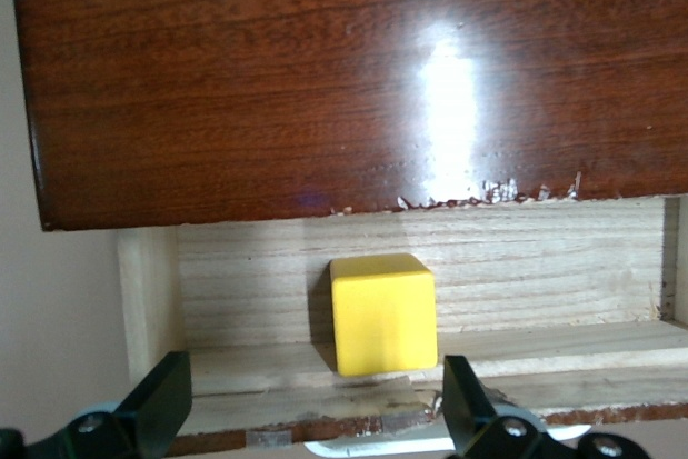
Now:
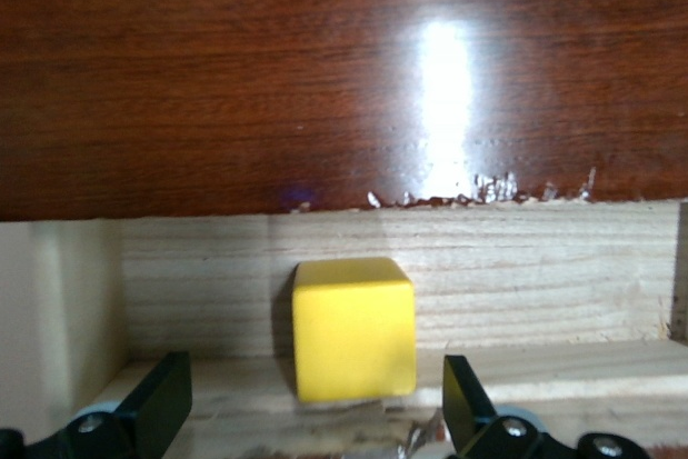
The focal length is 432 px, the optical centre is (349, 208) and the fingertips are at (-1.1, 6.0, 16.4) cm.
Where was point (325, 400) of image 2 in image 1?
[360, 375]
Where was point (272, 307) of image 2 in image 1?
[309, 299]
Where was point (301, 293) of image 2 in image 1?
[336, 286]
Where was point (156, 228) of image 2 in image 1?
[207, 233]
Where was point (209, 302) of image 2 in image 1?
[254, 296]
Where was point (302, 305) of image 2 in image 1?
[338, 295]
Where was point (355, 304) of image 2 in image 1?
[384, 293]
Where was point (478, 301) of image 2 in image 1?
[488, 290]
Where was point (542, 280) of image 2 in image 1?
[544, 270]
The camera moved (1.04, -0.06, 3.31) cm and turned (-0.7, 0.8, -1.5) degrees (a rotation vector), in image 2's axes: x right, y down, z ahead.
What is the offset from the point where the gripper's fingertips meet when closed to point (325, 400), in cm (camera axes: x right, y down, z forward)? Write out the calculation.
In image 1: (360, 375)
Lens distortion: small
With the camera's turn undone = (360, 375) rotated by (0.7, -0.8, 1.5) degrees = (350, 369)
Disparity in y = 369 − 400 = -31 px
Pixels from centre = 369 − 208 = 161 px
Depth = (focal length × move down − pixels from centre × move ahead) ÷ disparity = (432 × (-0.06) − 161 × 3.31) ÷ (-31) = (-25.92 − 532.91) ÷ (-31) = -558.83 ÷ (-31) = 18.0 cm
Right of the camera = (x − centre x) × depth ÷ focal length = (325 − 349) × 18.0 ÷ 432 = -1.0 cm
Down from the camera = (y − centre y) × depth ÷ focal length = (400 − 208) × 18.0 ÷ 432 = 8.0 cm
From the fingertips = (right, down, depth) − fingertips = (-1.0, 8.0, 18.0) − (-1.1, 6.0, 16.4) = (0.1, 2.0, 1.6) cm
Would the fingertips close on that exact spot? no
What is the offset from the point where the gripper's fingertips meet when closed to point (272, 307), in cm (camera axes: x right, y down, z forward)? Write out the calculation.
In image 1: (309, 299)
Lens distortion: small
With the camera's turn undone = (309, 299) rotated by (0.7, -0.8, 1.5) degrees = (301, 292)
Disparity in x = 301 − 272 = 29 px
Pixels from centre = 301 − 349 = -48 px
Depth = (focal length × move right − pixels from centre × move ahead) ÷ disparity = (432 × 1.04 − (-48) × 3.31) ÷ 29 = (449.28 − (-158.88)) ÷ 29 = 608.16 ÷ 29 = 21.0 cm
Right of the camera = (x − centre x) × depth ÷ focal length = (272 − 349) × 21.0 ÷ 432 = -3.7 cm
Down from the camera = (y − centre y) × depth ÷ focal length = (307 − 208) × 21.0 ÷ 432 = 4.8 cm
From the fingertips = (right, down, depth) − fingertips = (-3.7, 4.8, 21.0) − (-1.1, 6.0, 16.4) = (-2.6, -1.2, 4.6) cm
Would the fingertips close on that exact spot? no
